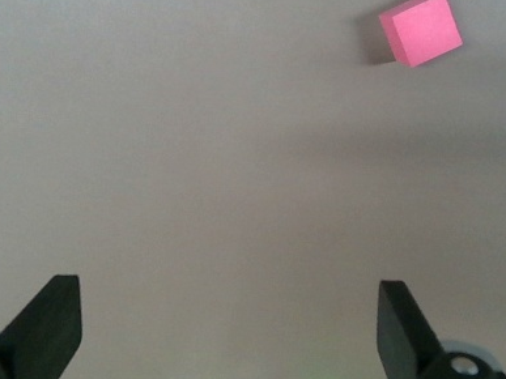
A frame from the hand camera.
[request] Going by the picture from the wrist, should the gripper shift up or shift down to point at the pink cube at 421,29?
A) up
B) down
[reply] A)
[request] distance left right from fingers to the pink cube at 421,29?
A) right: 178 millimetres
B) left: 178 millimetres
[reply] A)
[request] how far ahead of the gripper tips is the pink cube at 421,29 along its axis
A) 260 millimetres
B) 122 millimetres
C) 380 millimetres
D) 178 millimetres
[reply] C)
